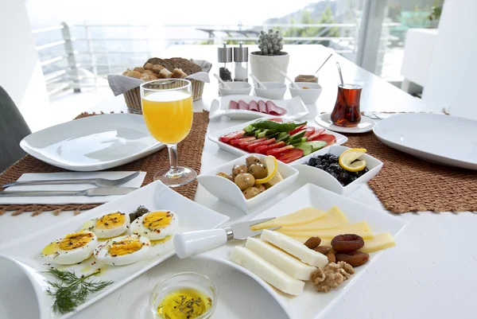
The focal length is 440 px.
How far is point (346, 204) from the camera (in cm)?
56.5
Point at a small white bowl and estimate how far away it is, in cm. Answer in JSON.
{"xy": [236, 193], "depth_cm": 57.4}
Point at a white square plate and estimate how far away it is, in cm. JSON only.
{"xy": [93, 141], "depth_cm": 79.4}
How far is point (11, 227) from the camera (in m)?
0.570
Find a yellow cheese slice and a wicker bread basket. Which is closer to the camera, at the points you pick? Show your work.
Yellow cheese slice: pixel (334, 231), depth ≈ 52.2 cm
Wicker bread basket: pixel (170, 65), depth ≈ 108.4 cm
Comparison: 52.2 < 108.4
Closer: yellow cheese slice
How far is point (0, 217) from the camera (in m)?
0.589
